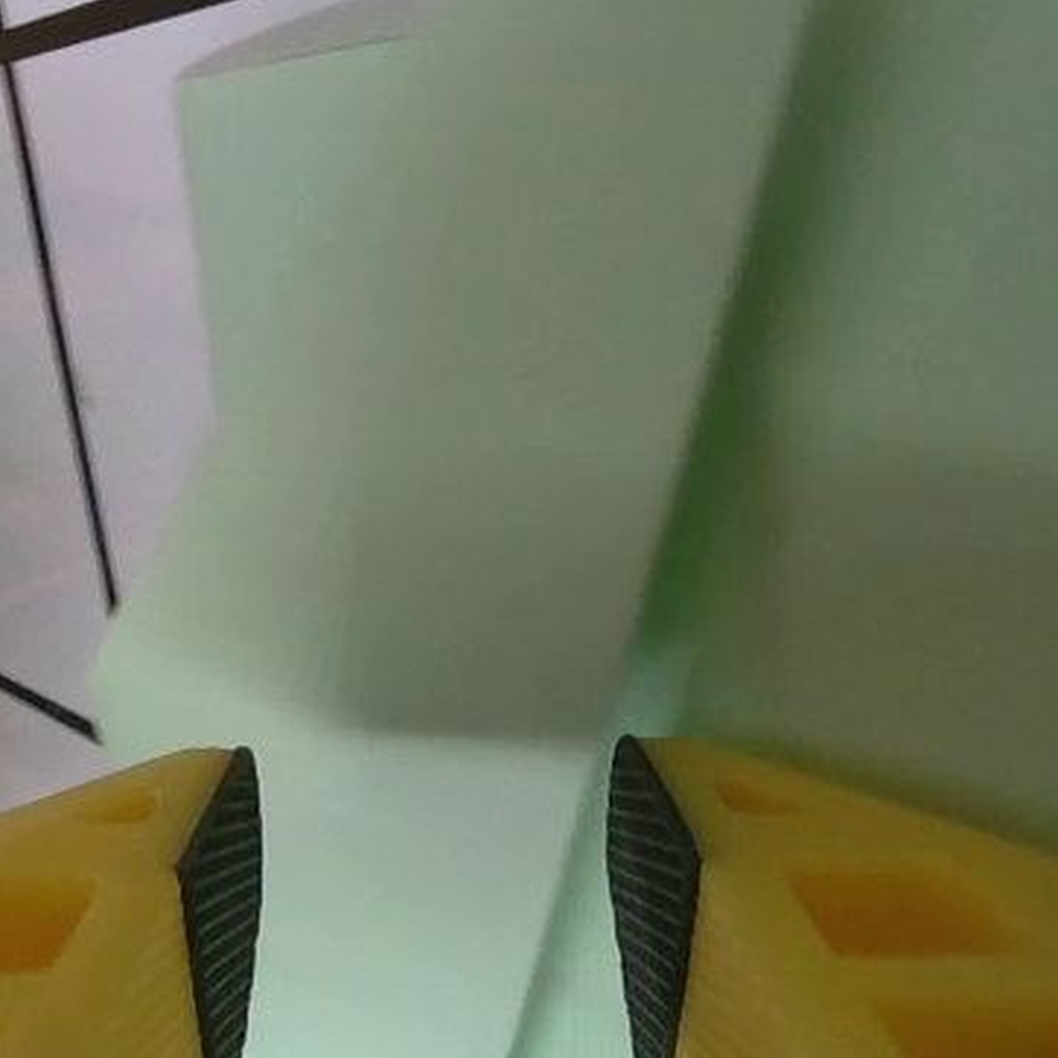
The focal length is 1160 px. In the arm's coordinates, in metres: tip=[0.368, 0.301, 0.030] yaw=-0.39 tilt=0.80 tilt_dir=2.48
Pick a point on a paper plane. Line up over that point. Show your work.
Paper plane: pixel (502, 392)
Spot straight below the gripper: (471, 778)
Gap right in the picture ~ 0.004 m
Gap up in the picture ~ 0.035 m
Picture right, in the arm's axes = (cos(yaw), sin(yaw)) = (cos(-0.39), sin(-0.39)) = (0.925, -0.380)
Picture up, in the arm's axes = (-sin(yaw), cos(yaw)) = (0.380, 0.925)
Move = gap right * picture right + gap up * picture up = 0.004 * (0.925, -0.380) + 0.035 * (0.380, 0.925) = (0.017, 0.031) m
New position = tip + move = (0.368, 0.301) + (0.017, 0.031) = (0.385, 0.332) m
Length of the move = sqrt(0.017**2 + 0.031**2) = 0.035 m
Lined up already (within 0.02 m)? 0.035 >= 0.02, so no
